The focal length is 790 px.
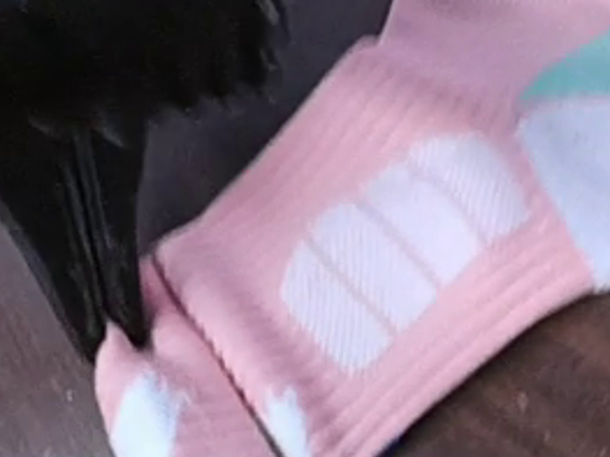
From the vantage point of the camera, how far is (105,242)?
0.176 metres

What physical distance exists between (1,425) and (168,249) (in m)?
0.074

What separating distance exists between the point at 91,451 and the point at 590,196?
0.142 meters

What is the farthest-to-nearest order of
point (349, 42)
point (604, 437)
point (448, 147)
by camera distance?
point (349, 42), point (448, 147), point (604, 437)

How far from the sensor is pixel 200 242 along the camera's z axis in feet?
0.684

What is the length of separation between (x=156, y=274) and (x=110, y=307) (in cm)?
2.5

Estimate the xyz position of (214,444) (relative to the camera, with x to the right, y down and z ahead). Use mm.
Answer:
(-20, 45, 163)

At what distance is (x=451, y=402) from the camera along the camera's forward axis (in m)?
0.169

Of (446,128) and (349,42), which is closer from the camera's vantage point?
(446,128)

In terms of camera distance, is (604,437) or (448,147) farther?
(448,147)

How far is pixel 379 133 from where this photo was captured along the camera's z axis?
0.197m

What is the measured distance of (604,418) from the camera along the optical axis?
15.4cm

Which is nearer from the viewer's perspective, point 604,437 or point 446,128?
point 604,437

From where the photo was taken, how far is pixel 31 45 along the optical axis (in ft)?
0.461

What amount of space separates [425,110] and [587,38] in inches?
1.93

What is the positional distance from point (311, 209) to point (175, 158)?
0.061m

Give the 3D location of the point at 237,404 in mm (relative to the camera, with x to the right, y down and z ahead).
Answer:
(-16, 39, 173)

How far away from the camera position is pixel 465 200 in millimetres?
179

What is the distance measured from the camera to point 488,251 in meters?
0.172

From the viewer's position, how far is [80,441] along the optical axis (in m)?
0.202

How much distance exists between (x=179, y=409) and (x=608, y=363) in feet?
0.309

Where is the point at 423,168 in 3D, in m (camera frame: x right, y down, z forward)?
(0.028, -0.014, 0.187)

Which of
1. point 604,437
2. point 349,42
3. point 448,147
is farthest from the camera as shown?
point 349,42
